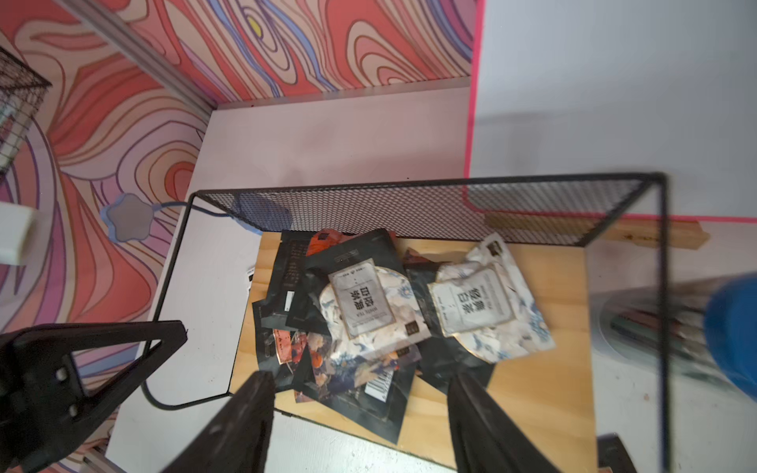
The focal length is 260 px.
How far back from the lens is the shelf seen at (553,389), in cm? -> 17.6 cm
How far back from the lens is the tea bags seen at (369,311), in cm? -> 20.0 cm
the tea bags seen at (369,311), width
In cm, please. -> 7.2 cm
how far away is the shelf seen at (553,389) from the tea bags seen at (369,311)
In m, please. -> 0.132 m
